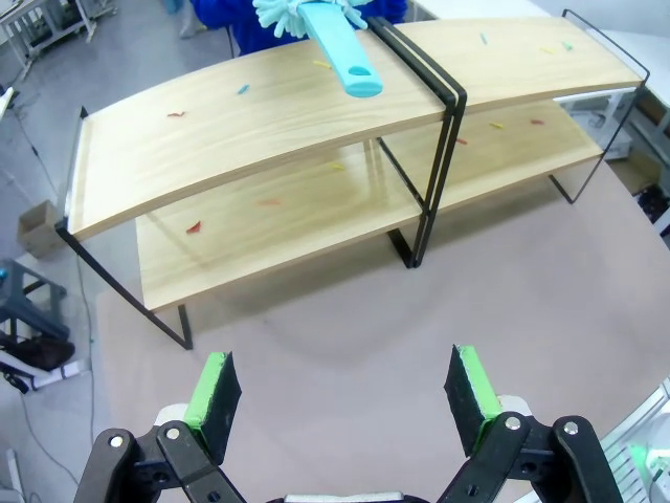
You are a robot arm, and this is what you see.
<question>What's the depth of the surface at column 546, row 351 in this frame? In centimeters, please.</question>
<answer>56.9</answer>
<question>Check if the surface at column 497, row 463 is closer to camera than the surface at column 420, row 135. Return a boolean.</question>
<answer>True</answer>
<question>What is the distance between the camera and the surface at column 48, row 151? In centimeters, please.</question>
<answer>219.8</answer>
<question>Taking depth into account, what's the distance between the surface at column 546, row 351 and the surface at column 497, row 463? In centimeters, please.</question>
<answer>59.5</answer>
<question>From this vantage point, how far off is the surface at column 146, row 357? In centimeters, please.</question>
<answer>58.4</answer>
<question>What distance is the surface at column 284, row 396 from the camera at? In centimeters, please.</question>
<answer>55.4</answer>
<question>In this picture, how far from the camera is the surface at column 461, row 337? In centimeters, please.</question>
<answer>58.9</answer>
